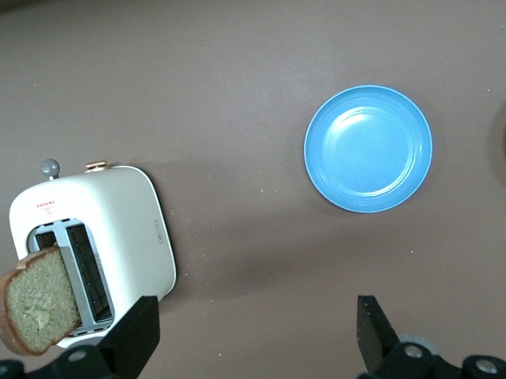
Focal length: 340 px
Which way, right or left, should you tell someone standing in front of the camera and facing it to turn so the toaster is straight ahead?
right

Are both of these false from the camera's view: 'the toaster is right of the gripper' and 'the gripper is left of the toaster'?
yes

